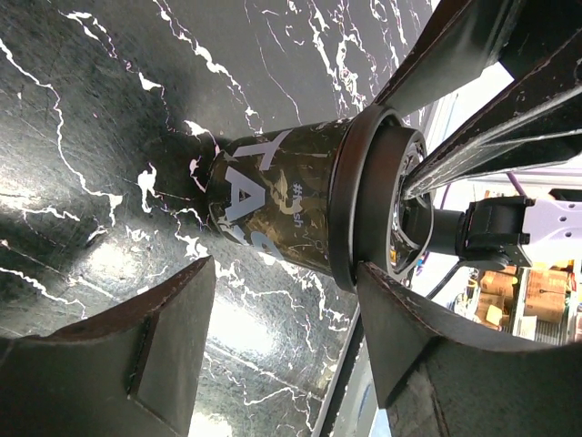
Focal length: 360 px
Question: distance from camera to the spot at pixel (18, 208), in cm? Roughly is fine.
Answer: I'd estimate 13 cm.

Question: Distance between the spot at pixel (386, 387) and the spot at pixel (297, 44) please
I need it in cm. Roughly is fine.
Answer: approx 24 cm

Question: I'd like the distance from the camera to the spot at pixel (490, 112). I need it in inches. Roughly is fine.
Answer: Roughly 5 in.

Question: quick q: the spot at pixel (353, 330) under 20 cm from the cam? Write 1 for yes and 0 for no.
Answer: 0

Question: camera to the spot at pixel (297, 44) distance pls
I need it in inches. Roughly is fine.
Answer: The depth is 10 in.

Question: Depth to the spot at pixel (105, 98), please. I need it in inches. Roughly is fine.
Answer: The camera is 6 in from the spot at pixel (105, 98).

